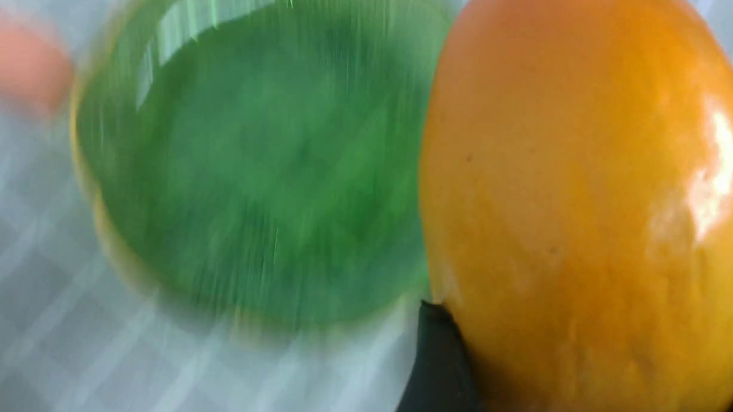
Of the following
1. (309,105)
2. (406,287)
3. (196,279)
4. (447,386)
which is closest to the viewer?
(447,386)

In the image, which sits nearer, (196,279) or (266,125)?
(196,279)

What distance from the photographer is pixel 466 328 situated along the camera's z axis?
9.6 cm

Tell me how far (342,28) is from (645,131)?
0.323 meters

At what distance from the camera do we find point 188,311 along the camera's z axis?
305 millimetres

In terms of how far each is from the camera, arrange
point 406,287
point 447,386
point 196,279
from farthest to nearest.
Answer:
point 406,287 → point 196,279 → point 447,386

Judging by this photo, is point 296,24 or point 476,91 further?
point 296,24

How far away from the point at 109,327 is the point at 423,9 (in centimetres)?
27.6

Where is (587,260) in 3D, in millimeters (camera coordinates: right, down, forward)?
(33, 8, 81)

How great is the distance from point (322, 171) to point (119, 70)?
0.432 ft

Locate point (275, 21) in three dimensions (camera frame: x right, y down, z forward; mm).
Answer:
(-62, -125, 368)

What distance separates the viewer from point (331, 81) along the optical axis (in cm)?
36.8

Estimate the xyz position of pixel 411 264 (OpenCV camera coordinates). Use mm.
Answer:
(27, 36, 326)

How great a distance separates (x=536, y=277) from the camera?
85 mm

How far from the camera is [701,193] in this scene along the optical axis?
0.076 meters

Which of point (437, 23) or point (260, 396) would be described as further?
point (437, 23)

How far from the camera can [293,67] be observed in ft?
1.203

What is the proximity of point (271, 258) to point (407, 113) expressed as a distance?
13.4 centimetres

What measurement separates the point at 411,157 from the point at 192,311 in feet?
0.545

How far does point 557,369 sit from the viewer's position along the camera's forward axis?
0.085 m

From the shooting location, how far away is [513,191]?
8.7 centimetres

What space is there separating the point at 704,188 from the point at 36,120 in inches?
14.28

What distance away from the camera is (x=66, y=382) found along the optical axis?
282 millimetres
